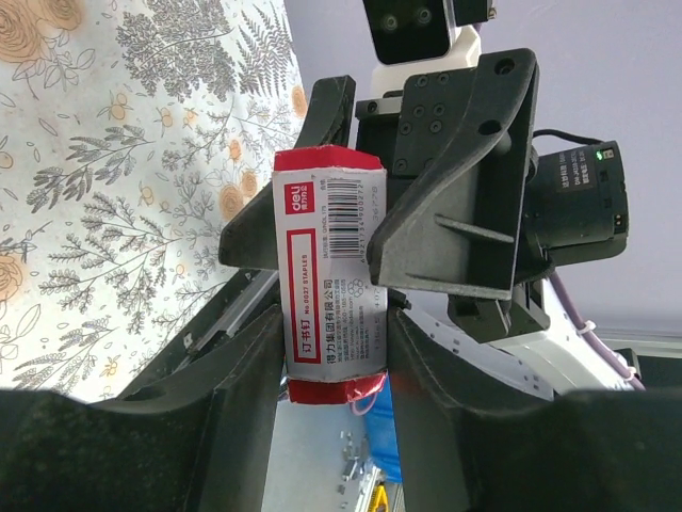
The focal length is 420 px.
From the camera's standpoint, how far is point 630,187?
22.60 inches

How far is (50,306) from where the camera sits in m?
0.250

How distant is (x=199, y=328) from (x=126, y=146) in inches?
7.02

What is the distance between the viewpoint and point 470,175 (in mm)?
161

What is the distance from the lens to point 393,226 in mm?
119

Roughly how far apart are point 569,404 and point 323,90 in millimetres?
200

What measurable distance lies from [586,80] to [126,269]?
56.9 centimetres

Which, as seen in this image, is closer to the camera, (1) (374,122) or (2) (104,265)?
(1) (374,122)

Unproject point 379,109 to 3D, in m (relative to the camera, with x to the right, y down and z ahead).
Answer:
(0.019, -0.079, 0.213)

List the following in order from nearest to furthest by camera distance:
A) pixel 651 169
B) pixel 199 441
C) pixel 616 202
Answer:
1. pixel 199 441
2. pixel 616 202
3. pixel 651 169

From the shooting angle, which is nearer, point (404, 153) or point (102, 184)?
point (404, 153)

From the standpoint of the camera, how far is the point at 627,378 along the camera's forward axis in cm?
39.8

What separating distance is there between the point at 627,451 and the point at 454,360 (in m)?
0.064

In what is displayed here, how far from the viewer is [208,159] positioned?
0.386 metres

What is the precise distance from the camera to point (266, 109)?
1.580 feet

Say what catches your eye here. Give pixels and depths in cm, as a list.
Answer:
- staple box (333, 268): 12.9 cm

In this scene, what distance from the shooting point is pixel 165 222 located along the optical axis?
338 millimetres

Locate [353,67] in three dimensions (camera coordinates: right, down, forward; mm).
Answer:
(14, -278, 592)
